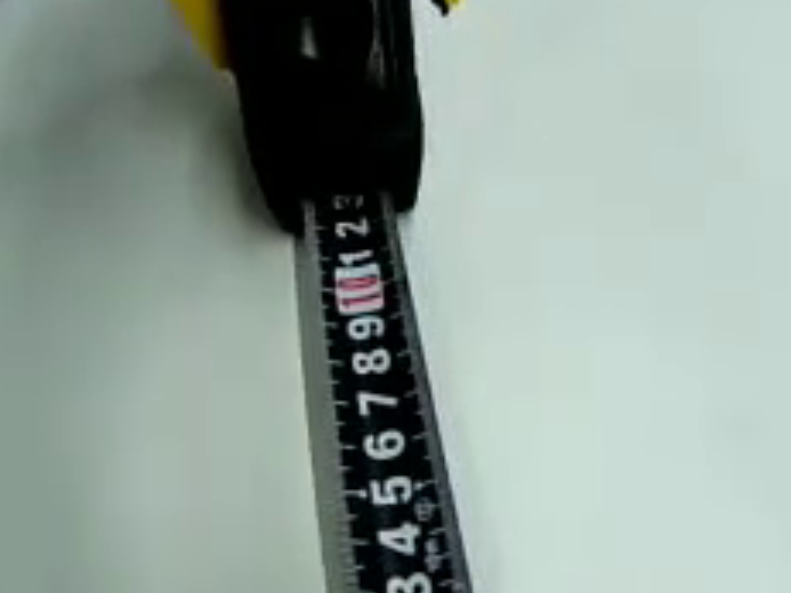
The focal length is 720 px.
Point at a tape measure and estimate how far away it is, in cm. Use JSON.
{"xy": [398, 567], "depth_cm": 13.0}
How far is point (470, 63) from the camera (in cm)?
23.1
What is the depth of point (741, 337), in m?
0.17
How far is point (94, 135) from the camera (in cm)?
22.0
